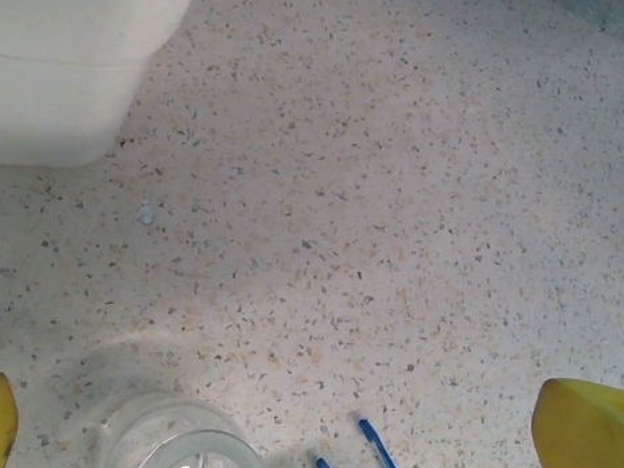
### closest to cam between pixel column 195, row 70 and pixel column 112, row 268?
pixel column 112, row 268

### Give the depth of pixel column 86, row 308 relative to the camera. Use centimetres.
19.3

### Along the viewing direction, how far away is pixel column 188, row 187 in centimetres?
22.1

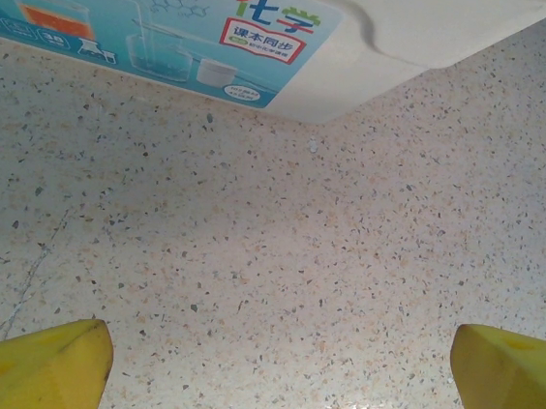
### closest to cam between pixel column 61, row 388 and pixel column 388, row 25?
pixel column 61, row 388

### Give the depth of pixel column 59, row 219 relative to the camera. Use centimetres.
18.5

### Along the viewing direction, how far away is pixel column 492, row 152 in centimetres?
27.5

